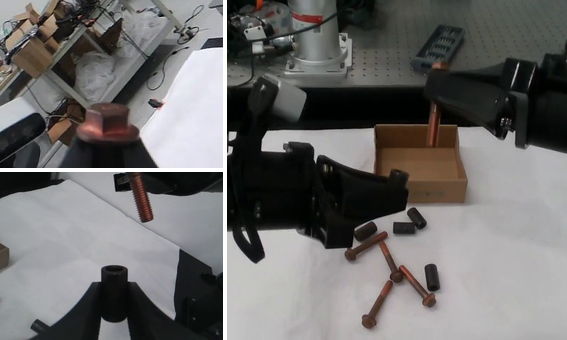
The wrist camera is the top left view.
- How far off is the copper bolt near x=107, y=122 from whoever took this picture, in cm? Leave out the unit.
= 9.7
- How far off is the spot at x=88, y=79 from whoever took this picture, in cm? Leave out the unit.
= 256.7
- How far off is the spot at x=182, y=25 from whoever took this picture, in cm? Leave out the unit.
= 261.6
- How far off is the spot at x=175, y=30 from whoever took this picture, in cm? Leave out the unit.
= 270.7
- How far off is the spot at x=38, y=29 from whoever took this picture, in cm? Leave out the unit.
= 238.6
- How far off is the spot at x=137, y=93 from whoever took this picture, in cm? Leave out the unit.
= 256.1
